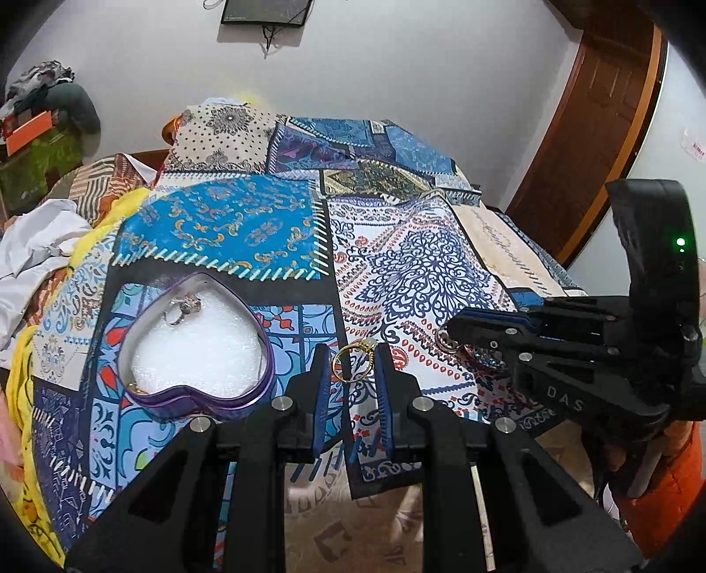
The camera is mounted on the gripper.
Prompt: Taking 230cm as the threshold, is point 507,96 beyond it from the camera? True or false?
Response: false

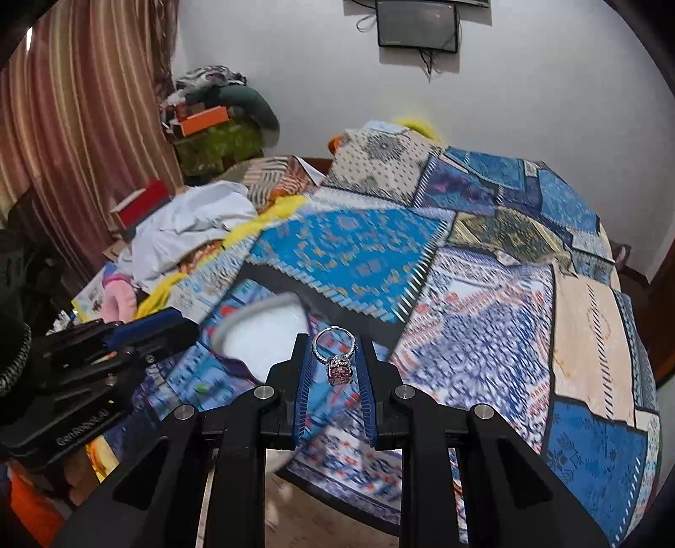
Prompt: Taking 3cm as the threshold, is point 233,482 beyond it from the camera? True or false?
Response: true

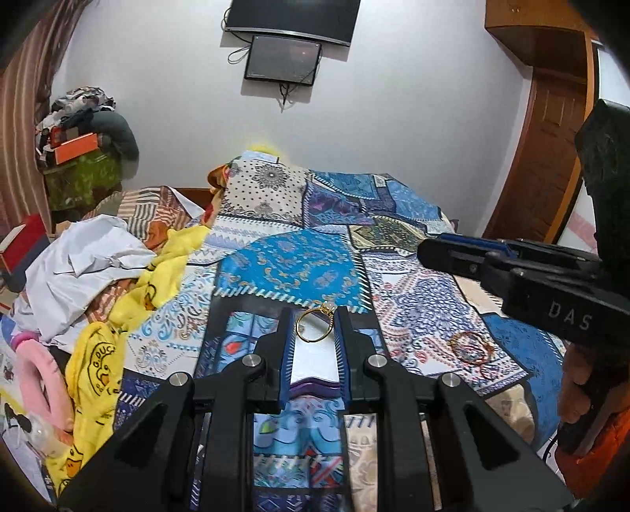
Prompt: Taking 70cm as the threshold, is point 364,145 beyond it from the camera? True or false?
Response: true

